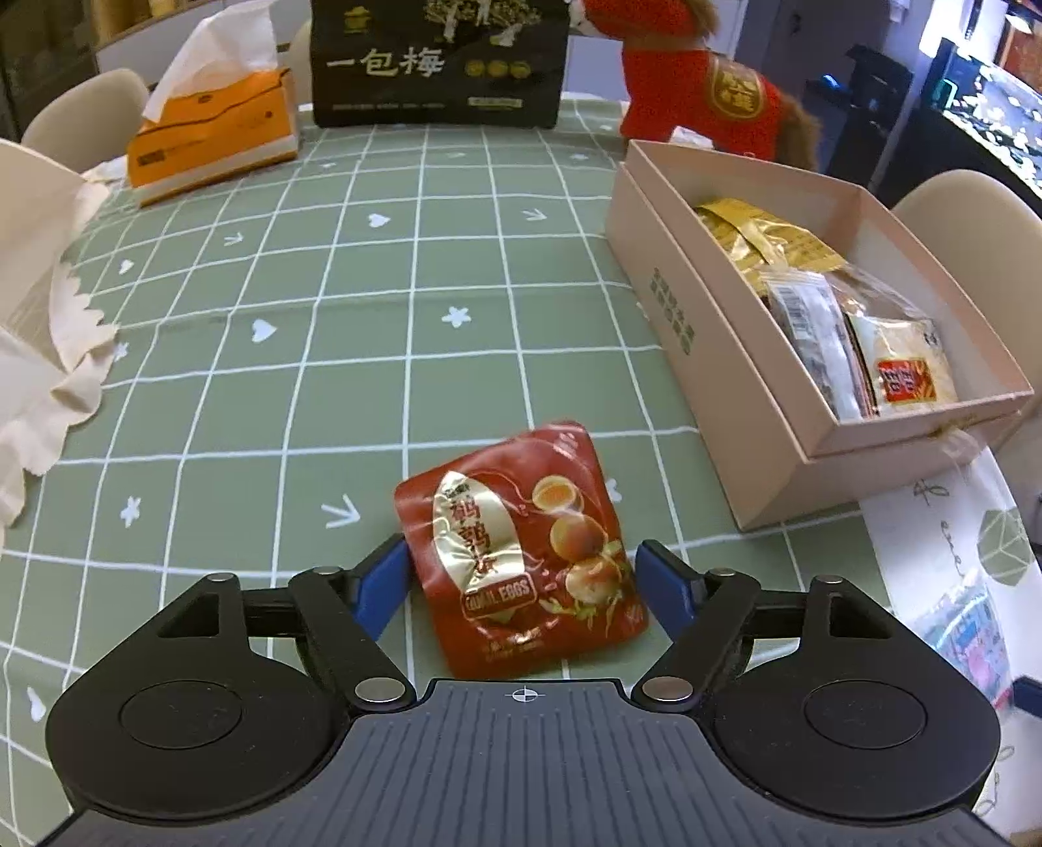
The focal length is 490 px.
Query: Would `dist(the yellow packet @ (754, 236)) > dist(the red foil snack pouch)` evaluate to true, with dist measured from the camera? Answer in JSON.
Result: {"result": "yes"}
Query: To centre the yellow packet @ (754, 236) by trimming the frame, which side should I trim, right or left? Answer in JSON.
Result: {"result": "left"}
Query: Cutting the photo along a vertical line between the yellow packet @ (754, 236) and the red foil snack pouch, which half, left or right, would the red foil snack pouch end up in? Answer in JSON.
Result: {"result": "left"}
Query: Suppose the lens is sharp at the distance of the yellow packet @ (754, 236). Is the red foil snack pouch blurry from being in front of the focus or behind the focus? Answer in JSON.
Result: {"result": "in front of the focus"}
